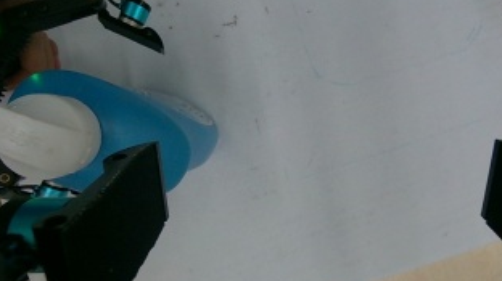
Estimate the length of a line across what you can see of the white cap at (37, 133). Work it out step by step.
True size ≈ 3.4 cm
Endpoints: (28, 95), (49, 179)
Size in pixels = √((49 − 28)² + (179 − 95)²) = 87 px
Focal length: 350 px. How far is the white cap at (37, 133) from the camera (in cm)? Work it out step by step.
Distance from the camera = focal length × true size ÷ size in pixels = 350 × 3.4 ÷ 87 = 13.7 cm
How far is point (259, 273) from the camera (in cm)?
33.5
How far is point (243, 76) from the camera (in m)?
0.32
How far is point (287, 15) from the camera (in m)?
0.32
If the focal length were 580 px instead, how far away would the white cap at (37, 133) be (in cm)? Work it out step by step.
Distance from the camera = focal length × true size ÷ size in pixels = 580 × 3.4 ÷ 87 = 22.7 cm
